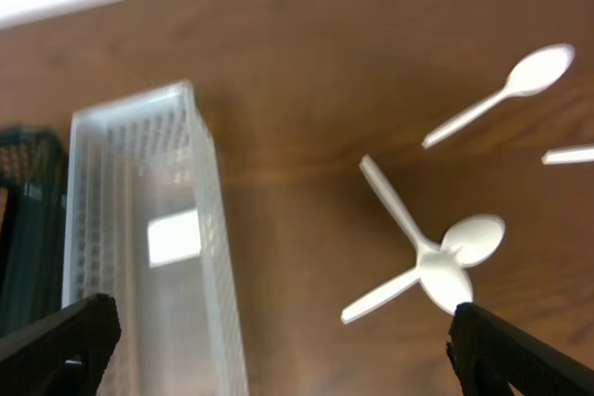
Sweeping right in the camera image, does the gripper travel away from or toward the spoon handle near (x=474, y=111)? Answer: Toward.
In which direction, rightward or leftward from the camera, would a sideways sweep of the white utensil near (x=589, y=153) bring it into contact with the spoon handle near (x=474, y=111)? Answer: Leftward.
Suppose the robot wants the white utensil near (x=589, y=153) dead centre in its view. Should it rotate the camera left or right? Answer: Right.
